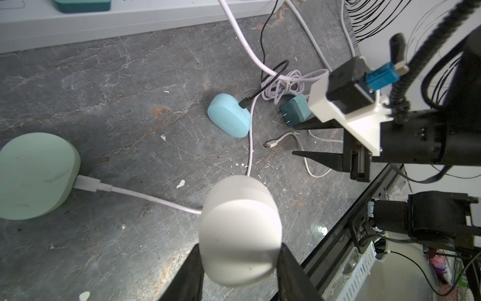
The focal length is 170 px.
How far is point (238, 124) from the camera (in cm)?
20.9
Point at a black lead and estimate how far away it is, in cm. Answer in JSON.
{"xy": [262, 90], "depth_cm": 25.9}
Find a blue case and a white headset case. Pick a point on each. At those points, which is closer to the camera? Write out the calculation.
Blue case: pixel (231, 118), depth ≈ 20.5 cm
White headset case: pixel (239, 226), depth ≈ 7.6 cm
Depths: 7.6 < 20.5
Answer: white headset case
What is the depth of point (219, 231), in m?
0.076
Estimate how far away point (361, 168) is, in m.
0.213
